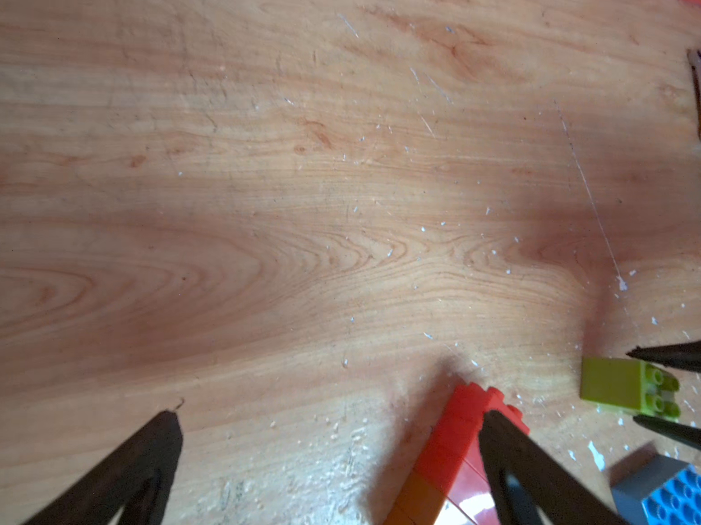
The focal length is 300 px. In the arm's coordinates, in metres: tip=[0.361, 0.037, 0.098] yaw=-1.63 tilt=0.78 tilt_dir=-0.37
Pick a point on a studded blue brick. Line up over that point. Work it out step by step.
Studded blue brick: at (661, 500)
Where the gripper would land: (286, 388)
Gap right in the image: about 0.260 m
Gap up in the image: about -0.078 m
Image right, in the arm's axes = (cos(yaw), sin(yaw)) = (cos(-1.63), sin(-1.63)) = (-0.059, -0.998)
Image up, in the arm's axes = (-sin(yaw), cos(yaw)) = (0.998, -0.059)
Move = gap right * image right + gap up * image up = 0.260 * (-0.059, -0.998) + (-0.078) * (0.998, -0.059) = (-0.093, -0.255) m
New position = tip + move = (0.361, 0.037) + (-0.093, -0.255) = (0.268, -0.218) m
Length of the move = sqrt((-0.093)^2 + (-0.255)^2) = 0.271 m
Lined up before the move (within 0.02 m)? 0.271 >= 0.02, so no
